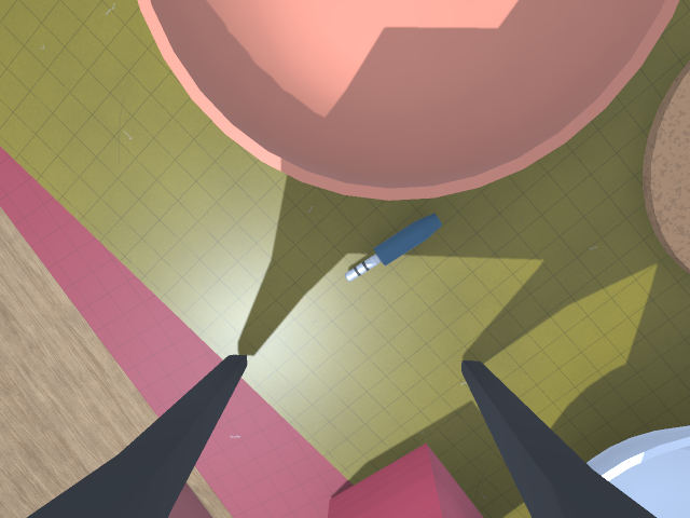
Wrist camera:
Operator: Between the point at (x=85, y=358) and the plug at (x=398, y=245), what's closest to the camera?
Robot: The plug at (x=398, y=245), by the look of it.
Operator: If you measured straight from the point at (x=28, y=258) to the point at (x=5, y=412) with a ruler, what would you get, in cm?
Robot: Around 52.4 cm, point to point.
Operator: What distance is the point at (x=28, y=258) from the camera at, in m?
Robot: The depth is 1.136 m.
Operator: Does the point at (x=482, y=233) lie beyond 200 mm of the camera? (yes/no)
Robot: no
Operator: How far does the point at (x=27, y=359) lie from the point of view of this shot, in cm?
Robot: Estimated at 120.7 cm.
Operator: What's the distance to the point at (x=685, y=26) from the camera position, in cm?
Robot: Roughly 12.3 cm from the viewpoint.
